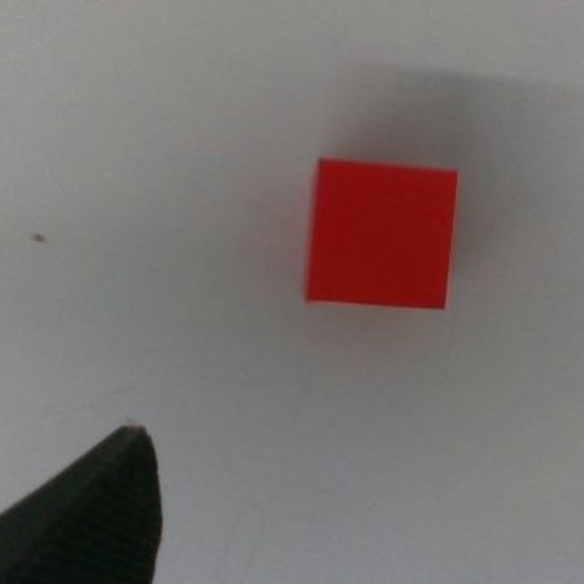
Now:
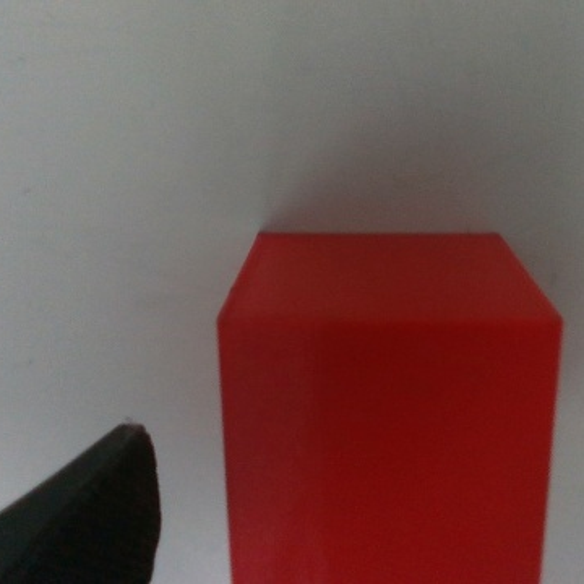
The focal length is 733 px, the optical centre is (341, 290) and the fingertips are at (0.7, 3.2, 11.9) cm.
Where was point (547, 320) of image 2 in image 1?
[449, 171]
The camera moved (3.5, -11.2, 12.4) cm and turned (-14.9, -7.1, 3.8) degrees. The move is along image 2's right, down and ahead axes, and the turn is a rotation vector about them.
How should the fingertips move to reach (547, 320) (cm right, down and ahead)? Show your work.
Same point in image 1: (449, 171)
Lens distortion: small
Corrected for the turn = (449, 171) rotated by (14.9, 7.1, -3.8) degrees = (542, -56)
Shift in y = -56 - 320 = -376 px
Pixels from centre = -56 - 290 = -346 px
Depth = (focal length × move down - pixels from centre × move ahead) / shift = (733 × (-11.2) - (-346) × 12.4) / (-376) = (-8209.6 - (-4290.4)) / (-376) = -3919.2 / (-376) = 10.4 cm
Right of the camera = (x - centre x) × depth / focal length = (547 - 341) × 10.4 / 733 = 2.9 cm
Down from the camera = (y - centre y) × depth / focal length = (320 - 290) × 10.4 / 733 = 0.4 cm
Offset = (right, down, depth) - fingertips = (2.9, 0.4, 10.4) - (0.7, 3.2, 11.9) = (2.2, -2.8, -1.5) cm
Between the fingers? no
